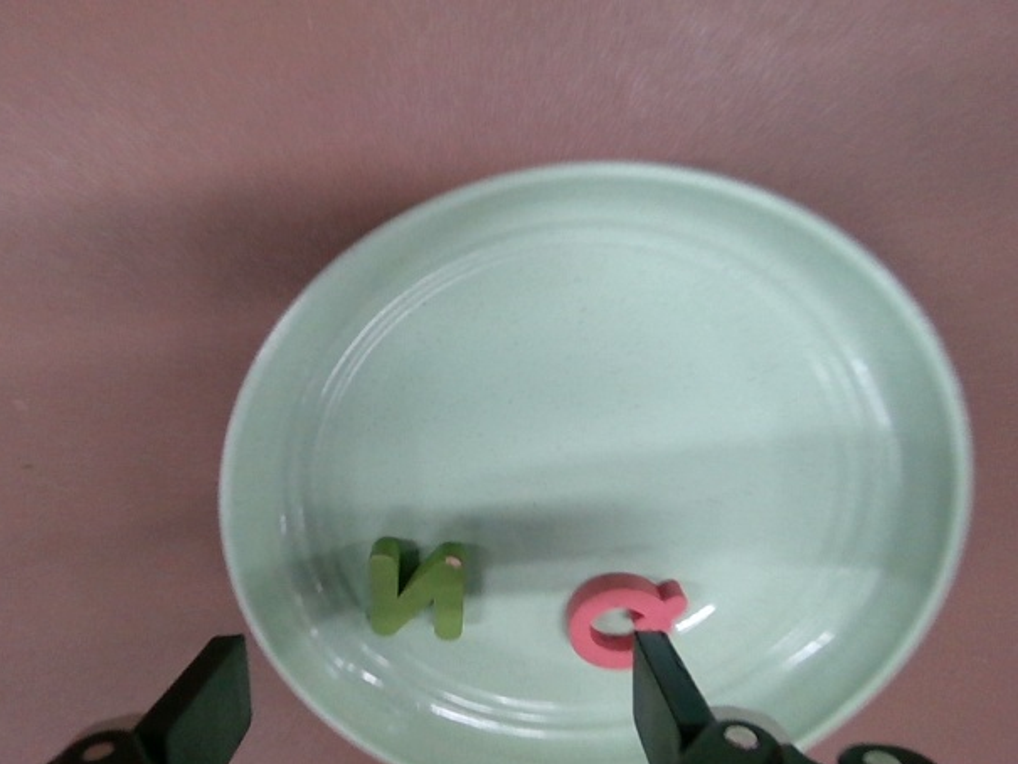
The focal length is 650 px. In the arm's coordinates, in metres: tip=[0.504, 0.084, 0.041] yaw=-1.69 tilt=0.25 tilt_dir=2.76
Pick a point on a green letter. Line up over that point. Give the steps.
Green letter: at (419, 588)
Spot straight below the gripper: (453, 569)
Error right in the picture ≈ -0.010 m
Error up in the picture ≈ -0.007 m
Picture right, in the arm's axes = (cos(yaw), sin(yaw)) = (cos(-1.69), sin(-1.69)) = (-0.119, -0.993)
Picture up, in the arm's axes = (-sin(yaw), cos(yaw)) = (0.993, -0.119)
Move = error right * picture right + error up * picture up = -0.010 * (-0.119, -0.993) + (-0.007) * (0.993, -0.119) = (-0.006, 0.011) m
Target = tip + move = (0.504, 0.084) + (-0.006, 0.011) = (0.498, 0.095) m
Length of the move = sqrt((-0.006)^2 + 0.011^2) = 0.013 m
Lined up already (within 0.02 m)? 0.013 < 0.02, so yes
